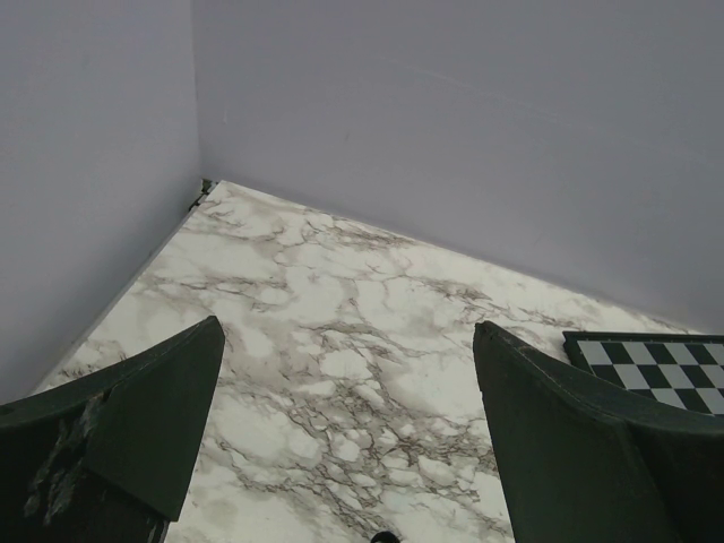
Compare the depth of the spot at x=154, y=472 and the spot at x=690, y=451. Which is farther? The spot at x=154, y=472.
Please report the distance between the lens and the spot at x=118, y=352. 0.453 m.
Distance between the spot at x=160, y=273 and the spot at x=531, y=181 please 0.488 m.
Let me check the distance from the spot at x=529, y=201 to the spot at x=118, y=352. 0.537 m.
